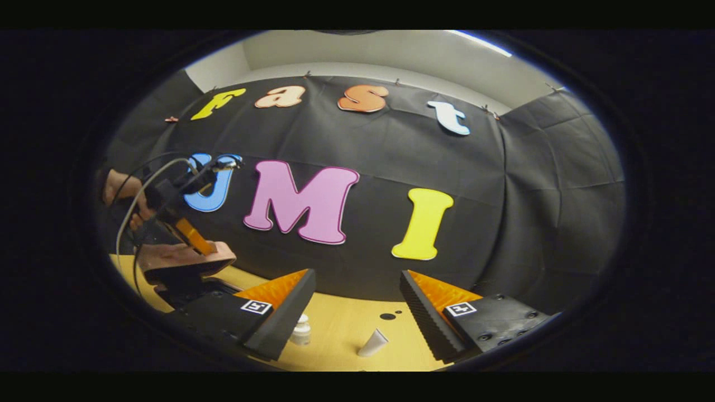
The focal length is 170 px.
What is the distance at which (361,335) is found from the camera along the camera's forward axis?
0.39 m

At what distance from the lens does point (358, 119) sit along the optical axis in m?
0.53

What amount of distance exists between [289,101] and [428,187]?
27.80 inches

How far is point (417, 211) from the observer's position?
554 mm

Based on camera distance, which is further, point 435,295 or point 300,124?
point 300,124

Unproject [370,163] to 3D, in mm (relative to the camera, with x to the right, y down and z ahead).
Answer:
(42, -192, 544)

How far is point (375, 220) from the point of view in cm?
56.1

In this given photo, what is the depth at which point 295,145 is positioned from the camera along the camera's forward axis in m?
0.53

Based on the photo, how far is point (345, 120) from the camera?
529 millimetres

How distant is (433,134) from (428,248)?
0.50 m

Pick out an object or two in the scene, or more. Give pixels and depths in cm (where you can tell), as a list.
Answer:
- lid (184, 258)
- tube (373, 343)
- bottle (301, 329)
- table (346, 324): 43.3 cm

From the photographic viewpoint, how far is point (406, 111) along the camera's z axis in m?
0.53

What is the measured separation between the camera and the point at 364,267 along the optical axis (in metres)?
0.58

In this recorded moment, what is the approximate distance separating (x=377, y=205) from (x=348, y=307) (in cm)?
43.5

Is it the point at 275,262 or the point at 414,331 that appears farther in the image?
the point at 275,262

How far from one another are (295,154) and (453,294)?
0.61m

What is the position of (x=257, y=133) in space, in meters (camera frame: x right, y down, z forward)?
(-0.423, -0.389, 0.528)

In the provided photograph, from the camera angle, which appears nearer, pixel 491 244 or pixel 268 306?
pixel 268 306
